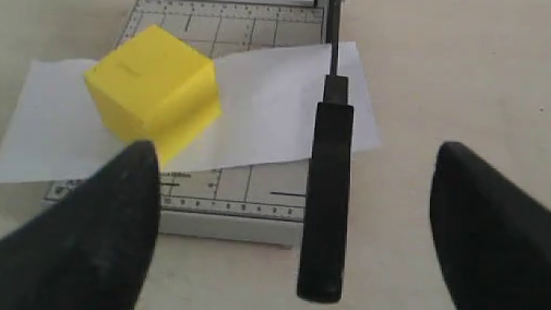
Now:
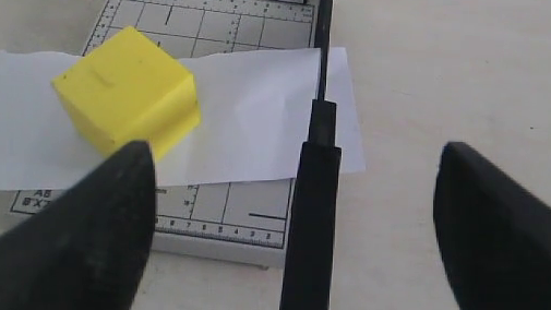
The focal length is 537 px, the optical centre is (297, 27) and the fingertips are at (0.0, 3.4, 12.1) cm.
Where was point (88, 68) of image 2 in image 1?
[117, 61]
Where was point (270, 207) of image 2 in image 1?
[290, 186]
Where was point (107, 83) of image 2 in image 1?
[134, 73]
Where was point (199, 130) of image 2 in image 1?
[220, 120]
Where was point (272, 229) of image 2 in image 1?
[293, 205]
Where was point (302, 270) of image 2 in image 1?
[318, 220]
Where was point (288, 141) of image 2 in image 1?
[304, 127]
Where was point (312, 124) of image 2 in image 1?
[326, 93]
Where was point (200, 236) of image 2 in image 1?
[224, 214]
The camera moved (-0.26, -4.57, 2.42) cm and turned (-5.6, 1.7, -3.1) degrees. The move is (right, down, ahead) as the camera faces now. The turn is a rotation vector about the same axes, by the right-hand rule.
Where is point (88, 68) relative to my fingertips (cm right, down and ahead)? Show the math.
Match in image 1: (117, 61)
Lens distortion: small
Without the rotation = (117, 61) rotated by (5.6, -1.7, 3.1) degrees = (99, -2)
Disparity in y = -2 - 68 = -70 px
Pixels from centre = -2 - 27 = -29 px
Depth = (focal length * move down - pixels from centre * move ahead) / disparity = (537 * (-4.57) - (-29) * 2.42) / (-70) = (-2454.09 - (-70.18)) / (-70) = -2383.91 / (-70) = 34.1 cm
Right of the camera ≈ -13.1 cm
Down from the camera ≈ 2.5 cm
From the fingertips = (right, down, depth) - fingertips = (-13.1, 2.5, 34.1) - (0.0, 3.4, 12.1) = (-13.1, -0.9, 22.0) cm
Between the fingers? no
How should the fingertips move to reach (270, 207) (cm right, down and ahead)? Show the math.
Match in image 1: (290, 186)
Lens distortion: small
Without the rotation = (290, 186) rotated by (5.6, -1.7, 3.1) degrees = (267, 129)
Disparity in y = 129 - 207 = -78 px
Pixels from centre = 129 - 27 = 102 px
Depth = (focal length * move down - pixels from centre * move ahead) / disparity = (537 * (-4.57) - 102 * 2.42) / (-78) = (-2454.09 - 246.84) / (-78) = -2700.93 / (-78) = 34.6 cm
Right of the camera = (x - centre x) * depth / focal length = (270 - 297) * 34.6 / 537 = -1.7 cm
Down from the camera = (y - centre y) * depth / focal length = (207 - 27) * 34.6 / 537 = 11.6 cm
From the fingertips = (right, down, depth) - fingertips = (-1.7, 11.6, 34.6) - (0.0, 3.4, 12.1) = (-1.7, 8.2, 22.5) cm
Between the fingers? no
